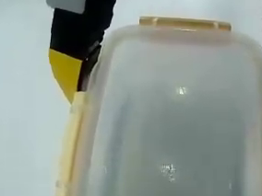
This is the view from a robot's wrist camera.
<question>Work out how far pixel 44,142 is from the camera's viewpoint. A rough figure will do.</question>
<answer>18 cm</answer>
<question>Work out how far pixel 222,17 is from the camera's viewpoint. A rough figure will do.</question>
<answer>21 cm</answer>
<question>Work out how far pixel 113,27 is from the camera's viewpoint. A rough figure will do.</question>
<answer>24 cm</answer>
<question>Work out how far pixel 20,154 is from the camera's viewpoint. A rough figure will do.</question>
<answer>18 cm</answer>
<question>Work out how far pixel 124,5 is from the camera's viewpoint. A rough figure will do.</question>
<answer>25 cm</answer>
